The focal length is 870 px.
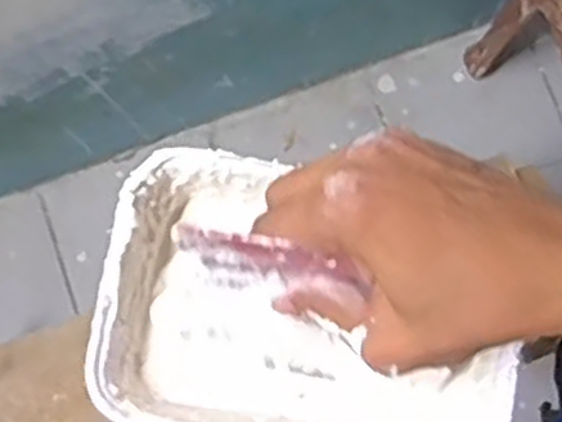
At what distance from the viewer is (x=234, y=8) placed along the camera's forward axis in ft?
3.832

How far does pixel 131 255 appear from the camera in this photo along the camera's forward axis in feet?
1.238

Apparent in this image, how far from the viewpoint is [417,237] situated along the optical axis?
0.920 ft

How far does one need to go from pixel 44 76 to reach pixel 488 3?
687 mm

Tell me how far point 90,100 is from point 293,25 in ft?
1.014

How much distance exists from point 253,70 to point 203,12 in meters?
0.218

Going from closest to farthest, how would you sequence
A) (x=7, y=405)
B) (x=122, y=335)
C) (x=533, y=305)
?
(x=533, y=305), (x=122, y=335), (x=7, y=405)

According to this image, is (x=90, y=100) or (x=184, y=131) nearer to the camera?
(x=90, y=100)

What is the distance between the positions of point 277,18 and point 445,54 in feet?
1.260

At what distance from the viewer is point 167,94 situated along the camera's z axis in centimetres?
133.5

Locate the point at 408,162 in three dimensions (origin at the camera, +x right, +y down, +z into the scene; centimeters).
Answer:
(4.3, -1.6, 29.2)

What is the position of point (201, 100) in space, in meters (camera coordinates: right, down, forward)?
(-0.122, -0.171, 1.389)

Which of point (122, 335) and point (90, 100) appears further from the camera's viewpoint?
point (90, 100)

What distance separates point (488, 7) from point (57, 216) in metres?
0.778

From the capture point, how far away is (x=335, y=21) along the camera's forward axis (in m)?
1.277

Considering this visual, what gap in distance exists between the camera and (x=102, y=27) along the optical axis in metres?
1.114

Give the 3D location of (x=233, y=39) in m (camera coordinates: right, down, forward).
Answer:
(-0.064, -0.238, 1.231)

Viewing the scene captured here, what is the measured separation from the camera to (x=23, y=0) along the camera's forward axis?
100.4cm

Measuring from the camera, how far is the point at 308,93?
4.842 ft

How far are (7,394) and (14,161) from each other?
503mm

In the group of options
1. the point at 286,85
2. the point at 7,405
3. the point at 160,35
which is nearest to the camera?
the point at 7,405

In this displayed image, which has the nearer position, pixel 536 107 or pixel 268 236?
pixel 268 236

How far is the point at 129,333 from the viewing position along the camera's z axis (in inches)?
15.14
